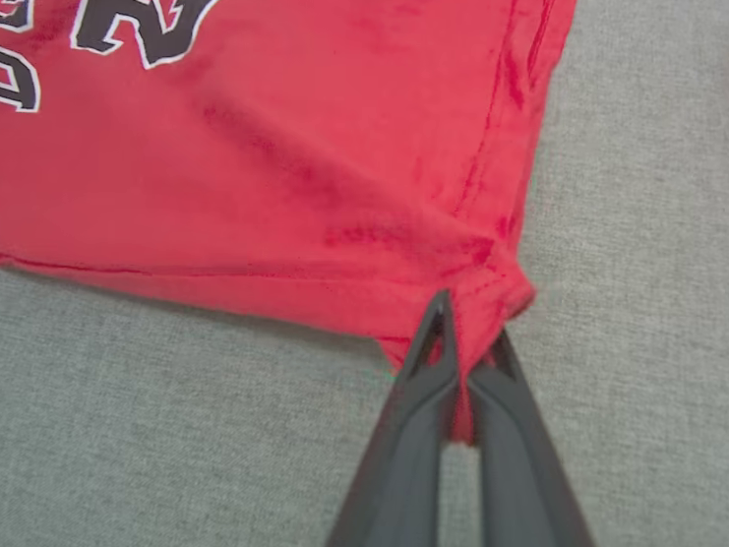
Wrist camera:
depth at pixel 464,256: 16.5 cm
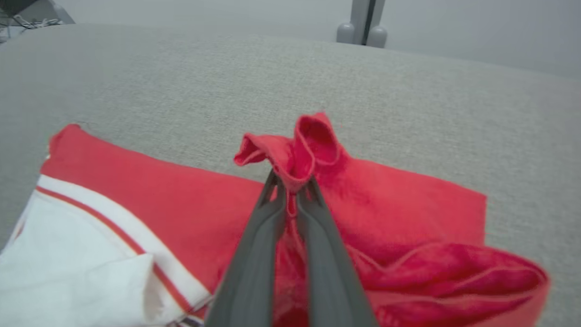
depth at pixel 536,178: 15.5 cm
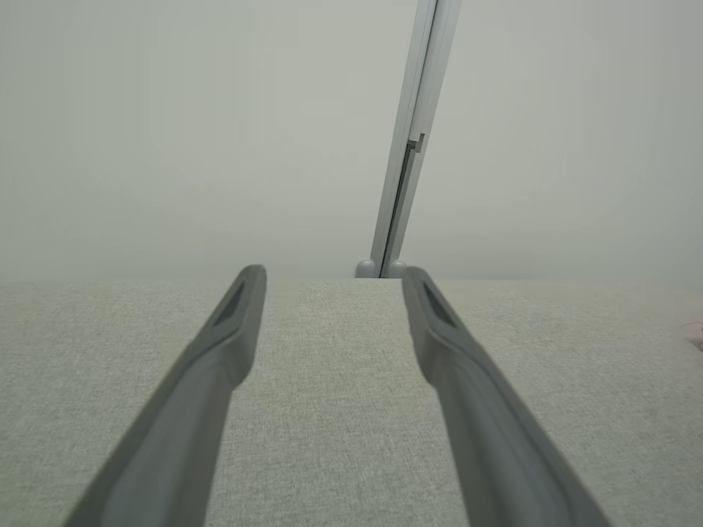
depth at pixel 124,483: 5.3 cm
